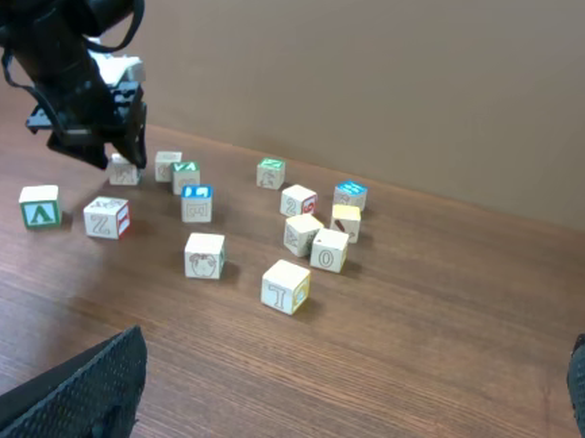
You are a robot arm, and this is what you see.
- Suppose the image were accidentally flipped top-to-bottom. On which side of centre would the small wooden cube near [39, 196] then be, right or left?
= left
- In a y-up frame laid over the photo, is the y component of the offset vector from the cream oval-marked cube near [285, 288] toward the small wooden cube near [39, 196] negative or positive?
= positive
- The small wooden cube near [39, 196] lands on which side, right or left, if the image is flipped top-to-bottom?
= left
